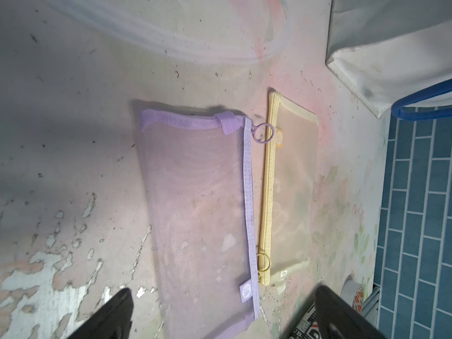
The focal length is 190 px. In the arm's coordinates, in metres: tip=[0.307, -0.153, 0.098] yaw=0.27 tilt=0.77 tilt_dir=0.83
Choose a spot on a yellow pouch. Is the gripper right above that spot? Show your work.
Yellow pouch: pixel (291, 151)
Spot straight below the gripper: (159, 237)
Offset right in the picture ≈ 0.189 m
Offset up in the picture ≈ 0.074 m
Picture right, in the arm's axes = (cos(yaw), sin(yaw)) = (cos(0.27), sin(0.27)) = (0.964, 0.267)
Picture up, in the arm's axes = (-sin(yaw), cos(yaw)) = (-0.267, 0.964)
Move = offset right × picture right + offset up × picture up = 0.189 × (0.964, 0.267) + 0.074 × (-0.267, 0.964) = (0.162, 0.122) m
Goal = tip + move = (0.307, -0.153) + (0.162, 0.122) = (0.469, -0.031) m
Distance to move = √(0.162² + 0.122²) = 0.203 m
Lined up (within 0.02 m)? 0.203 ≥ 0.02, so no
